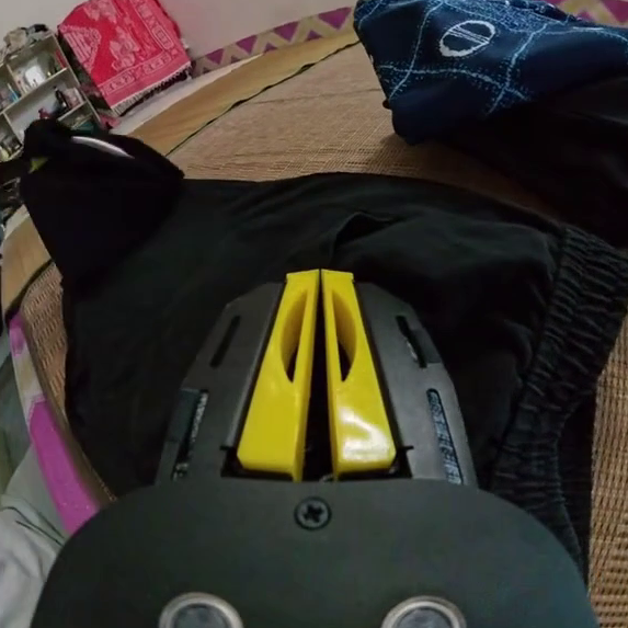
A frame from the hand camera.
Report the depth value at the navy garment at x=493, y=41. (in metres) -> 0.201 m
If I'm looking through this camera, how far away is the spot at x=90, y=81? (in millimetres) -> 1724 mm
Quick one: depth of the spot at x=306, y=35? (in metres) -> 1.584 m
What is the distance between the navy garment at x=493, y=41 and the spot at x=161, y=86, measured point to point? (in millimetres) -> 3055 mm
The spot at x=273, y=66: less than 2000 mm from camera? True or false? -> True
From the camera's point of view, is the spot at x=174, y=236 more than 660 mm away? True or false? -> False
